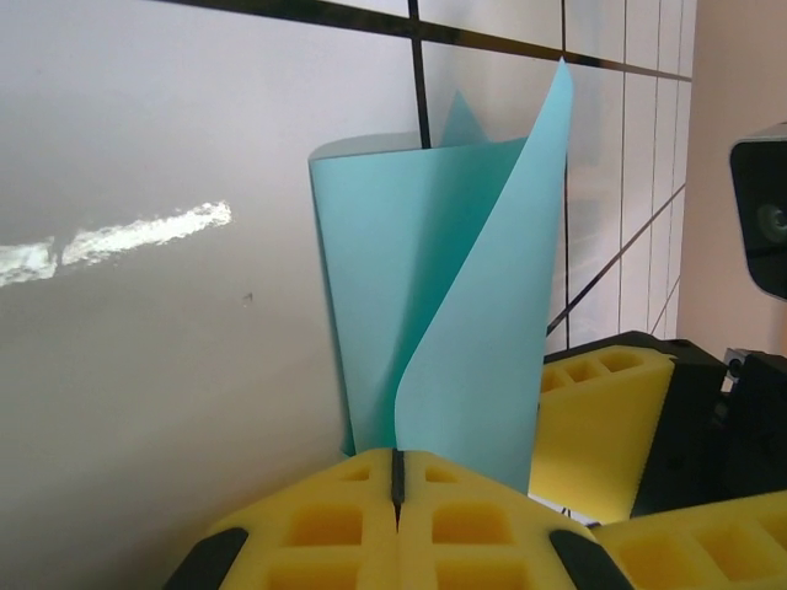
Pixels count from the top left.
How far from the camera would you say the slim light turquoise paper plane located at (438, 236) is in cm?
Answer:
10.2 centimeters
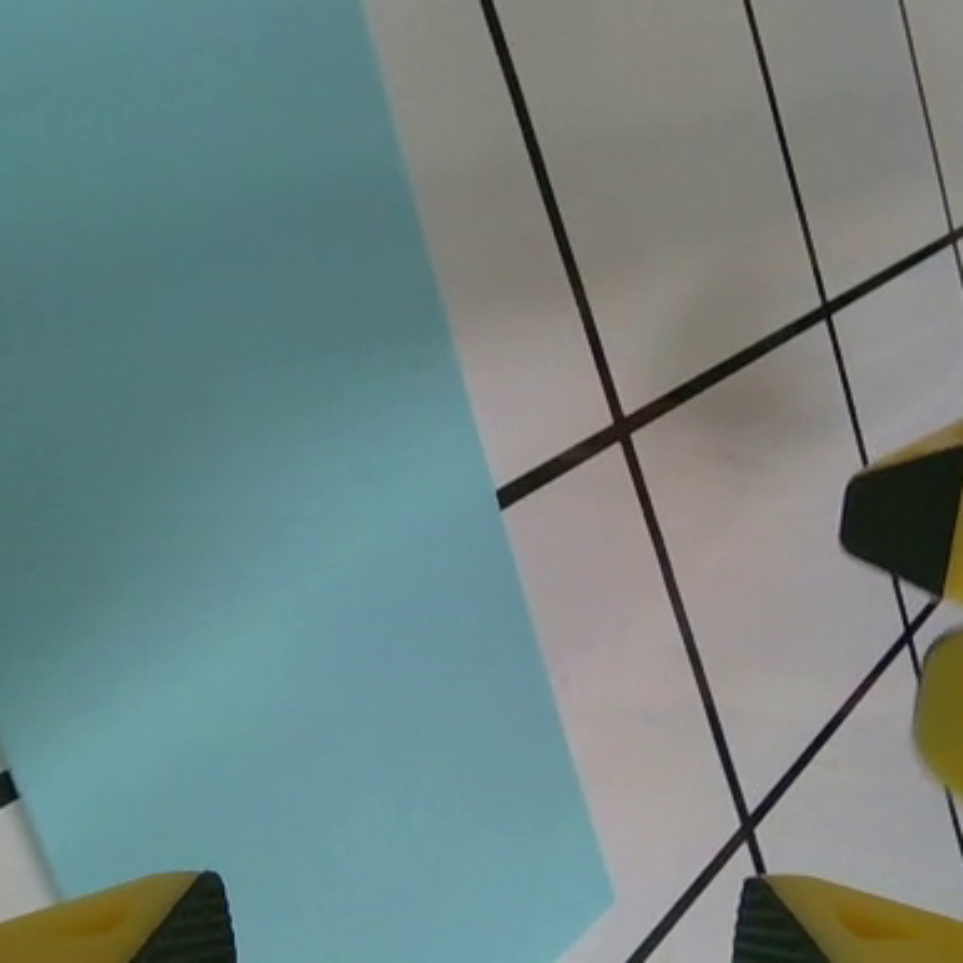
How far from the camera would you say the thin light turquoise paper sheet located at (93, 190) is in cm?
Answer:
13.4 centimeters
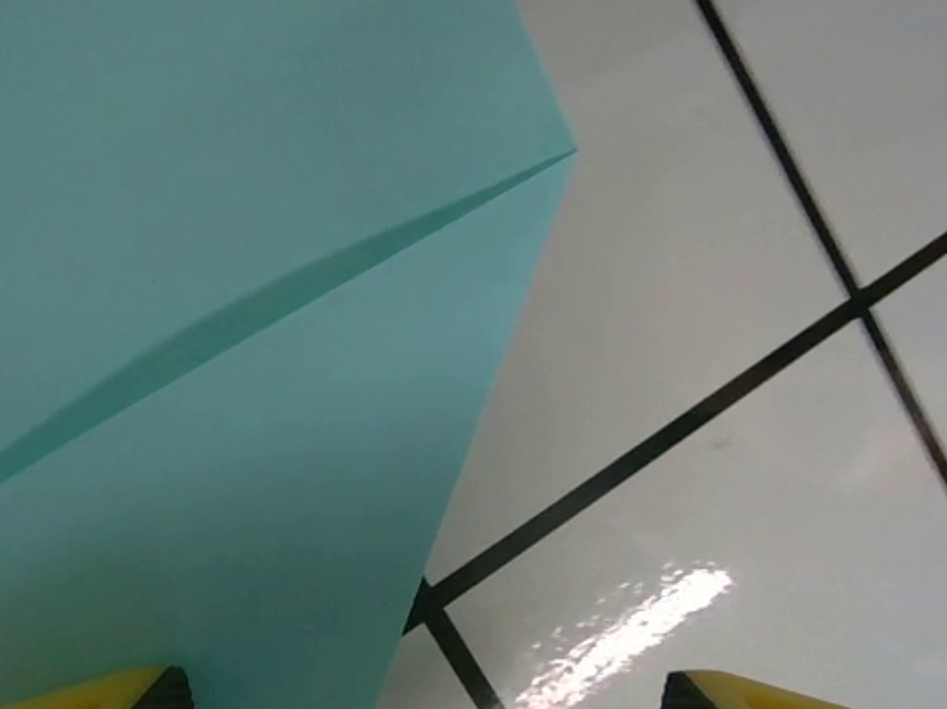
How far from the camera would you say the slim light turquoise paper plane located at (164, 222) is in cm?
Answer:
11.8 centimeters
